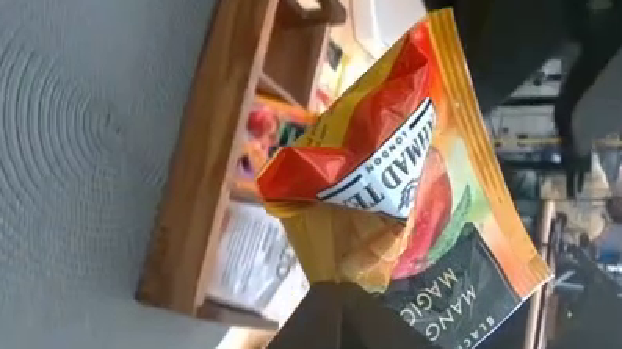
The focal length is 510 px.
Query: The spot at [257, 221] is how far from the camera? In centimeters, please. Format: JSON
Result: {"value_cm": 32.9}
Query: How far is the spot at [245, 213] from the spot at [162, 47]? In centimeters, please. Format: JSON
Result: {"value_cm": 11.7}
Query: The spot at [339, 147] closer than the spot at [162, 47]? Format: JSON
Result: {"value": true}
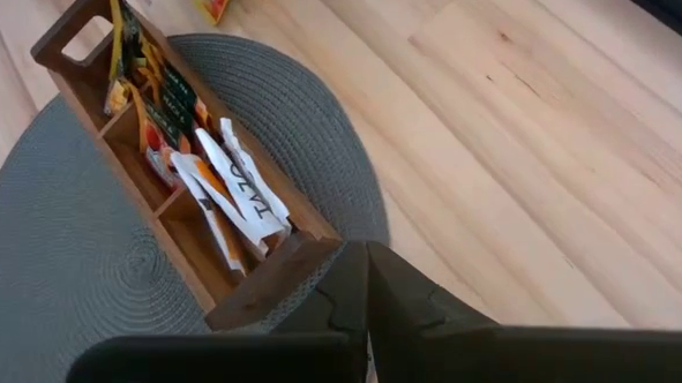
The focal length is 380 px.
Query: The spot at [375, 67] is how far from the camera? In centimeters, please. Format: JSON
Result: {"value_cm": 26.2}
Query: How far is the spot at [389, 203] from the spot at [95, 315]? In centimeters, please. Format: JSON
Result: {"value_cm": 23.8}
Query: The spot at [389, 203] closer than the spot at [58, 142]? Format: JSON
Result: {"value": true}
